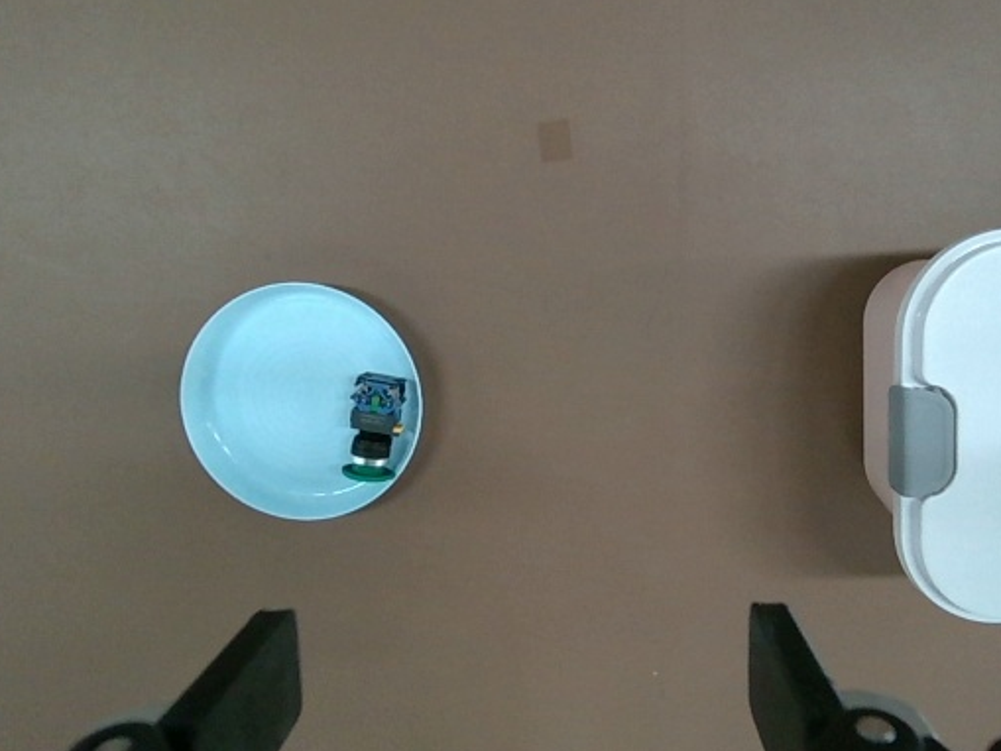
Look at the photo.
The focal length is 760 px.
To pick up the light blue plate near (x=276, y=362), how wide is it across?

Around 18.4 cm, I'd say.

